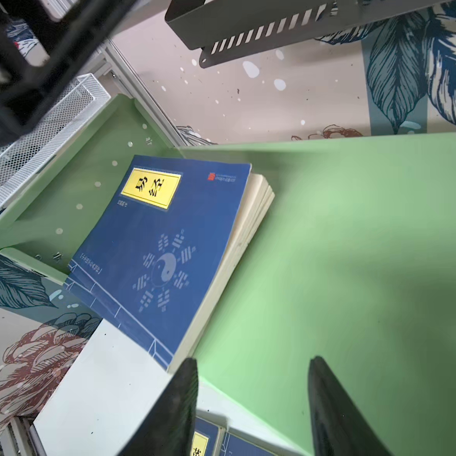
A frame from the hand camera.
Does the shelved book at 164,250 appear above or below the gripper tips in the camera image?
Above.
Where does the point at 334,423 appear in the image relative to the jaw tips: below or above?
Below.
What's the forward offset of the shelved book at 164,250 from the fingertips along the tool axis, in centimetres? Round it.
11 cm.
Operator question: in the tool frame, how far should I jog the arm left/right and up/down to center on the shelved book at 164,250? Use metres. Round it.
Left 0.07 m / down 0.02 m.
